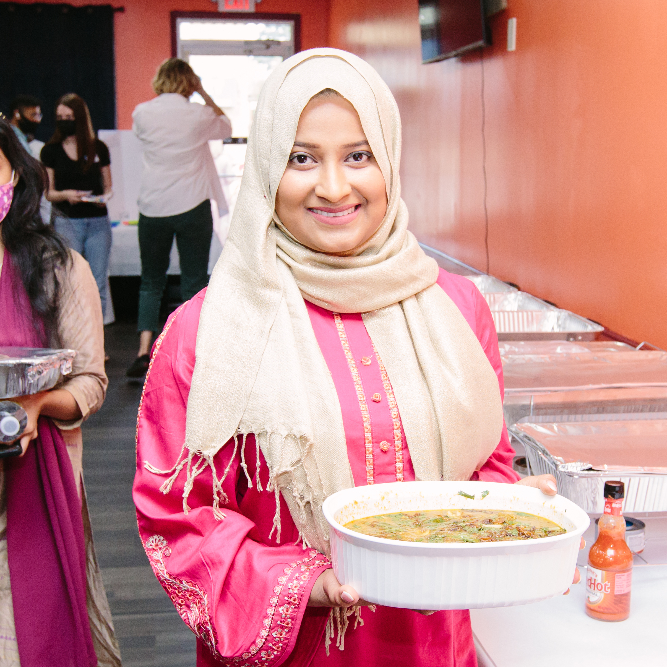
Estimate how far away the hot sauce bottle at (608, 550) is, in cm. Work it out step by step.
Endpoints: (613, 480), (606, 620)
Actual size: about 20.0 cm
Size in the image = sqrt((613 - 606)^2 + (620 - 480)^2) = 140 px
Focal length: about 770 px
Depth = focal length * actual size / size in the image = 770 * 20.0 / 140 = 110.0 cm
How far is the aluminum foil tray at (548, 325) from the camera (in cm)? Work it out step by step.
Endpoints: (495, 326), (603, 327)
Actual size: about 35.3 cm
Size in the image = sqrt((603 - 495)^2 + (327 - 326)^2) = 108 px
Depth = focal length * actual size / size in the image = 770 * 35.3 / 108 = 251.7 cm
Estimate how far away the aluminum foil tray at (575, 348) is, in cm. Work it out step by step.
Endpoints: (499, 348), (634, 348)
Actual size: about 37.1 cm
Size in the image = 634 - 499 = 135 px
Depth = focal length * actual size / size in the image = 770 * 37.1 / 135 = 211.6 cm
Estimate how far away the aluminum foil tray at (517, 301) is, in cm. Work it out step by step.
Endpoints: (489, 308), (561, 308)
Actual size: about 26.4 cm
Size in the image = 561 - 489 = 72 px
Depth = focal length * actual size / size in the image = 770 * 26.4 / 72 = 282.3 cm
